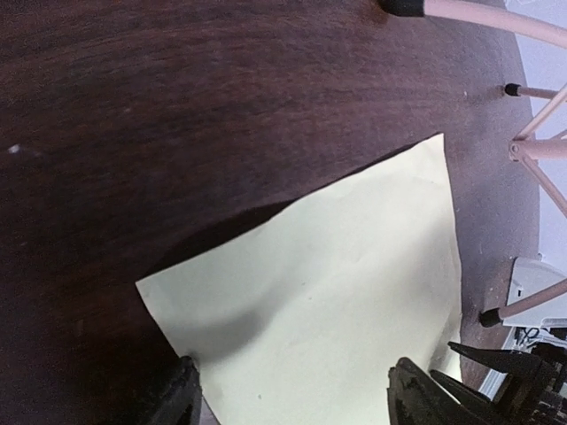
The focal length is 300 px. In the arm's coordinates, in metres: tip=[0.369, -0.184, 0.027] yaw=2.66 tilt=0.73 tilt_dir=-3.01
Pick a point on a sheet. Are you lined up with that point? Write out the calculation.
Sheet: at (296, 314)
Where the gripper would land if it went straight down: (259, 351)
Offset right in the image: about 0.018 m
Offset up in the image: about 0.013 m
Image right, in the arm's axes = (cos(yaw), sin(yaw)) = (cos(2.66), sin(2.66)) = (-0.886, 0.463)
Image up, in the arm's axes = (-sin(yaw), cos(yaw)) = (-0.463, -0.886)
Move = offset right * image right + offset up * image up = 0.018 * (-0.886, 0.463) + 0.013 * (-0.463, -0.886) = (-0.022, -0.003) m
Target = tip + move = (0.369, -0.184) + (-0.022, -0.003) = (0.347, -0.187) m
Length of the move = sqrt((-0.022)^2 + (-0.003)^2) = 0.022 m
Lined up (within 0.02 m)? 0.022 >= 0.02, so no
